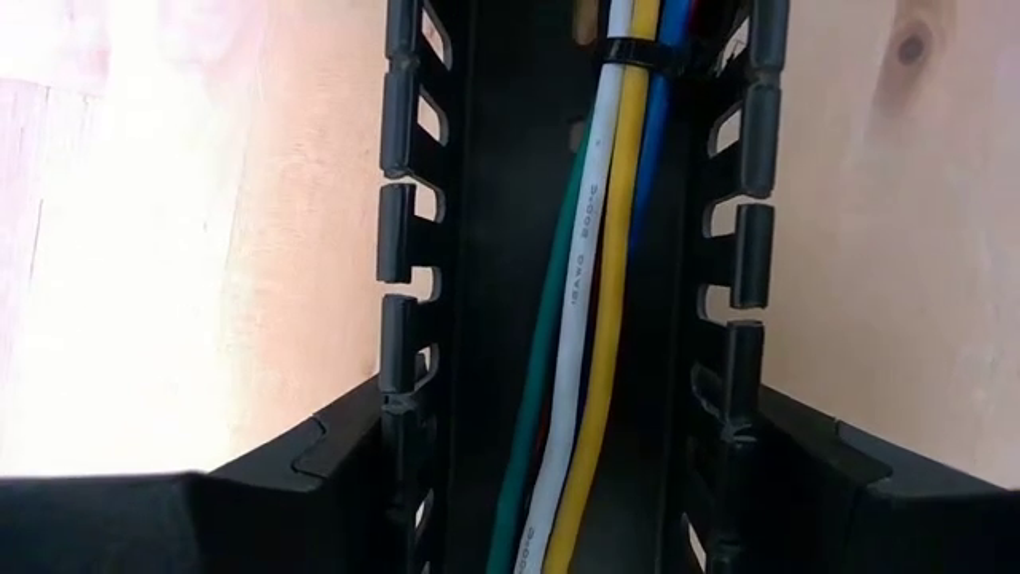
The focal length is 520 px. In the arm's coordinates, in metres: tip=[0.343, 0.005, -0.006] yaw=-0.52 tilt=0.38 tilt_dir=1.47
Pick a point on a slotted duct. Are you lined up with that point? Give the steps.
Slotted duct: pixel (416, 239)
Spot straight below the gripper: (561, 382)
Error right in the picture: about -0.020 m
Error up in the picture: about 0.028 m
Picture right, in the arm's axes = (cos(yaw), sin(yaw)) = (cos(-0.52), sin(-0.52)) = (0.868, -0.497)
Picture up, in the arm's axes = (-sin(yaw), cos(yaw)) = (0.497, 0.868)
Move = error right * picture right + error up * picture up = -0.020 * (0.868, -0.497) + 0.028 * (0.497, 0.868) = (-0.003, 0.034) m
Goal = tip + move = (0.343, 0.005) + (-0.003, 0.034) = (0.340, 0.039) m
Length of the move = sqrt((-0.003)^2 + 0.034^2) = 0.034 m
Lined up (within 0.02 m)? 0.034 >= 0.02, so no
